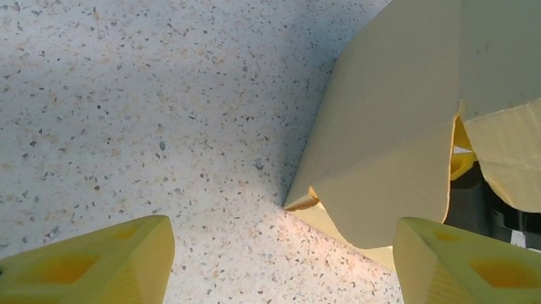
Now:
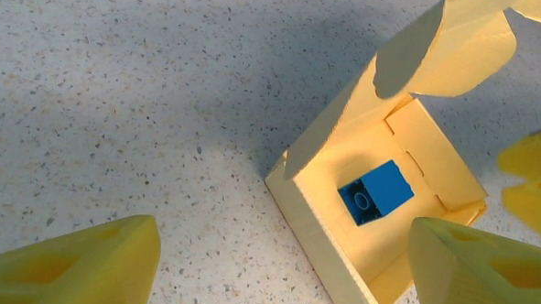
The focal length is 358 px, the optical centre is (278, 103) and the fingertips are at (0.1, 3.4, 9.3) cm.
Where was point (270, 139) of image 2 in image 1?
[246, 131]
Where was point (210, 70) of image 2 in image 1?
[177, 48]
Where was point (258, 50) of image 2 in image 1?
[233, 25]
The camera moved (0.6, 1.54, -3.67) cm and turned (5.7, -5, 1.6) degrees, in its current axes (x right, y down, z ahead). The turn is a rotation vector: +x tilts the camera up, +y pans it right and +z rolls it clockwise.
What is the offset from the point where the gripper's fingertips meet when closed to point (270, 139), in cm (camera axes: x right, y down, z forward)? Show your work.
Match in image 1: (246, 131)
Lens distortion: small
Corrected for the turn = (246, 131) rotated by (-5.7, 5, -1.6) degrees = (278, 168)
Shift in y = 168 − 139 = 29 px
Pixels from centre = 168 − 103 = 65 px
Depth = (focal length × move down − pixels from centre × move ahead) / shift = (358 × 1.54 − 65 × (-3.67)) / 29 = (551.32 − (-238.55)) / 29 = 789.87 / 29 = 27.2 cm
Right of the camera = (x − centre x) × depth / focal length = (270 − 278) × 27.2 / 358 = -0.6 cm
Down from the camera = (y − centre y) × depth / focal length = (139 − 103) × 27.2 / 358 = 2.7 cm
From the fingertips = (right, down, depth) − fingertips = (-0.6, 2.7, 27.2) − (0.1, 3.4, 9.3) = (-0.7, -0.7, 17.9) cm
Between the fingers? no
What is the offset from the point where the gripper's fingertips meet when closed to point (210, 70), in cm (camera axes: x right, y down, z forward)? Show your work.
Match in image 1: (177, 48)
Lens distortion: small
Corrected for the turn = (177, 48) rotated by (-5.7, 5, -1.6) degrees = (210, 87)
Shift in y = 87 − 70 = 17 px
Pixels from centre = 87 − 103 = -16 px
Depth = (focal length × move down − pixels from centre × move ahead) / shift = (358 × 1.54 − (-16) × (-3.67)) / 17 = (551.32 − 58.72) / 17 = 492.6 / 17 = 29.0 cm
Right of the camera = (x − centre x) × depth / focal length = (210 − 278) × 29.0 / 358 = -5.5 cm
Down from the camera = (y − centre y) × depth / focal length = (70 − 103) × 29.0 / 358 = -2.7 cm
From the fingertips = (right, down, depth) − fingertips = (-5.5, -2.7, 29.0) − (0.1, 3.4, 9.3) = (-5.6, -6.1, 19.7) cm
Between the fingers? no
